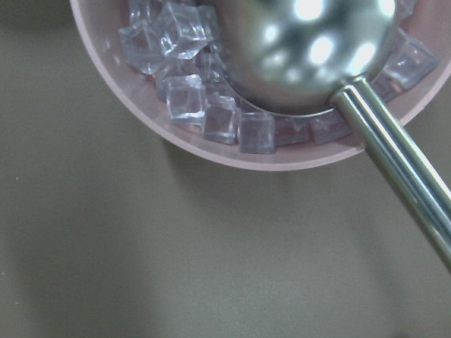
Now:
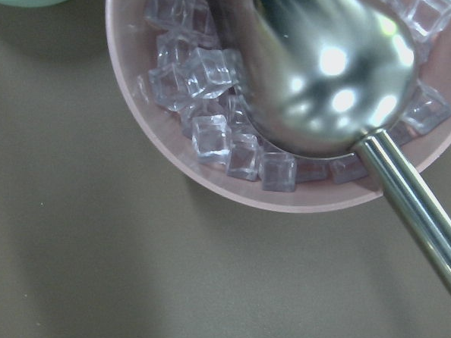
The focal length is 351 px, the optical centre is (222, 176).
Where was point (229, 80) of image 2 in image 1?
[204, 37]
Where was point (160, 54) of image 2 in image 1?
[132, 14]
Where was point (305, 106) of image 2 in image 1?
[281, 56]
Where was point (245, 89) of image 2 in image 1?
[221, 48]
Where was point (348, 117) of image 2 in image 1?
[326, 66]
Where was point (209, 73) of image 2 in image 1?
[182, 30]
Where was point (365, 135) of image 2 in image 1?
[343, 84]
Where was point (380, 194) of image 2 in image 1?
[362, 149]
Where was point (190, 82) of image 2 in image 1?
[163, 41]
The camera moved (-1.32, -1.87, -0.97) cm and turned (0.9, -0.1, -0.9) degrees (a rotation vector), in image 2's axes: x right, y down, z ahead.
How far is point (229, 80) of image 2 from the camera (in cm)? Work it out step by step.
Match in image 1: (204, 37)
Lens distortion: small
Corrected for the turn = (204, 37) rotated by (-0.9, 0.1, 0.9) degrees = (207, 43)
Disparity in y = 43 - 80 = -37 px
Pixels from centre = 43 - 176 = -133 px
Depth = (focal length · move down - pixels from centre · move ahead) / disparity = (351 · (-1.87) - (-133) · (-0.97)) / (-37) = (-656.37 - 129.01) / (-37) = -785.38 / (-37) = 21.2 cm
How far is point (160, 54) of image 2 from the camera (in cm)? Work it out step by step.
Match in image 1: (132, 14)
Lens distortion: small
Corrected for the turn = (132, 14) rotated by (-0.9, 0.1, 0.9) degrees = (136, 19)
Disparity in y = 19 - 54 = -35 px
Pixels from centre = 19 - 176 = -157 px
Depth = (focal length · move down - pixels from centre · move ahead) / disparity = (351 · (-1.87) - (-157) · (-0.97)) / (-35) = (-656.37 - 152.29) / (-35) = -808.66 / (-35) = 23.1 cm
